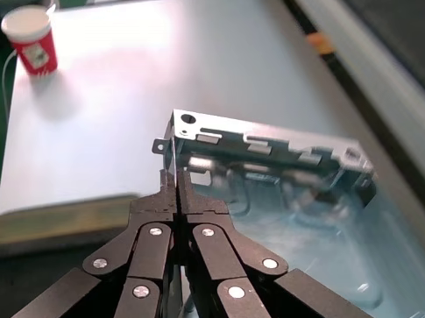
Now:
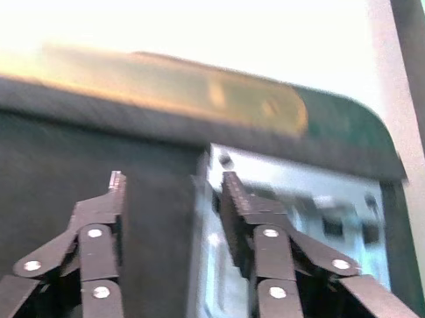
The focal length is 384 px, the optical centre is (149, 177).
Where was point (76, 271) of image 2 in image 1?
on the gripper
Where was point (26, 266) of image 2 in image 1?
on the gripper
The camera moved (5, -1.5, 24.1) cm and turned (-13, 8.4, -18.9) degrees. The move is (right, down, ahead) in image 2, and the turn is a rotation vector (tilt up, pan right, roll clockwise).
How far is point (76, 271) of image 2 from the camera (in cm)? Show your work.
Match in image 1: it moves with the camera, so can't triangulate
Depth ≈ 9.5 cm
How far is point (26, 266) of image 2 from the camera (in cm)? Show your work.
Match in image 1: it moves with the camera, so can't triangulate
Depth ≈ 9.3 cm
